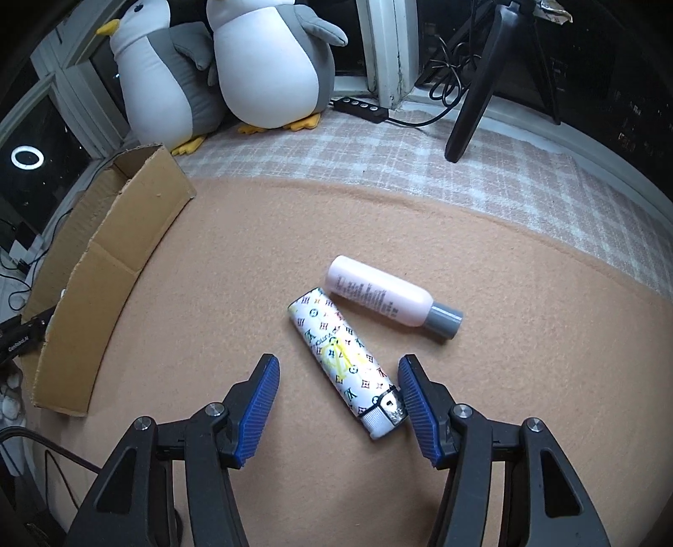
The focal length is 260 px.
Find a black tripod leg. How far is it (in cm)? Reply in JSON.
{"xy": [475, 97], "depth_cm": 13.7}
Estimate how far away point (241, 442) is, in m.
0.07
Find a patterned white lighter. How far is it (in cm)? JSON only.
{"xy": [340, 353], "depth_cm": 11.8}
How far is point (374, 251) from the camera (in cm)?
15.5
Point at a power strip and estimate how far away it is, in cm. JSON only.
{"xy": [361, 107], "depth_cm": 22.9}
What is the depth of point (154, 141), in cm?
24.2
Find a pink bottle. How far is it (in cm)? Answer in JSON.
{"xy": [387, 301], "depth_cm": 12.3}
